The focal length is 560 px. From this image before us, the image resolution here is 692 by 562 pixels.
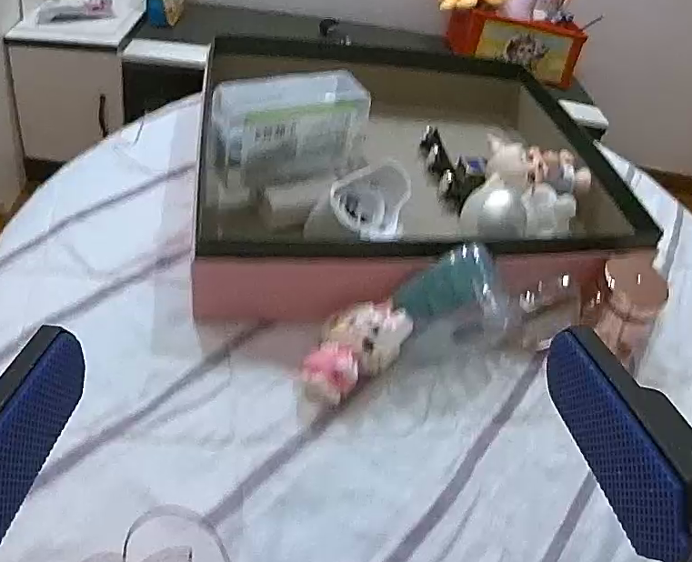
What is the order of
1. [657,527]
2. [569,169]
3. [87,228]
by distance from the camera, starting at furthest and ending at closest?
[569,169] > [87,228] > [657,527]

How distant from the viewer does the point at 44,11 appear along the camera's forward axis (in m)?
1.034

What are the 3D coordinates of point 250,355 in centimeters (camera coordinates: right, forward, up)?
(-4.7, 27.7, -3.8)

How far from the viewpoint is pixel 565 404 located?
10.7 cm

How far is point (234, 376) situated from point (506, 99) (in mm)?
358

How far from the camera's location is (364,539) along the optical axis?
220 millimetres

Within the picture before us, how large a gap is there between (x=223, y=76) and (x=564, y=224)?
0.280 m

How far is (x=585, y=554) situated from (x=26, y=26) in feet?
4.432

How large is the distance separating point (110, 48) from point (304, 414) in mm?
1084

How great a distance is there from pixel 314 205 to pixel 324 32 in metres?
1.095

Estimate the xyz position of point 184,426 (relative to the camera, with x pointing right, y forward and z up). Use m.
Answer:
(-0.071, 0.241, -0.068)

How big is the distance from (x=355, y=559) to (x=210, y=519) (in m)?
0.060

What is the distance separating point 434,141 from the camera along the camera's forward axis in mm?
413

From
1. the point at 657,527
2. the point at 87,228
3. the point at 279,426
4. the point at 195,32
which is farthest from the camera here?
the point at 195,32

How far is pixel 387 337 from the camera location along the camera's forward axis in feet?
0.847

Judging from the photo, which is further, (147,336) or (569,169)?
(569,169)

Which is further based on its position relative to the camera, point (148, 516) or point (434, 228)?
point (434, 228)

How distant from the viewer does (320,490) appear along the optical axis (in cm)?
23.3

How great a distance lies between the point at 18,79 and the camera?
1.092 m

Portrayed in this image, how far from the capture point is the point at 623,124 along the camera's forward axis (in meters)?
1.671

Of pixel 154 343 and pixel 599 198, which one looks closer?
pixel 154 343

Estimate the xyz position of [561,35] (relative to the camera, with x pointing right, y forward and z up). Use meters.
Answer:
(0.551, 1.229, 0.585)

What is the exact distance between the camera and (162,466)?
225 millimetres
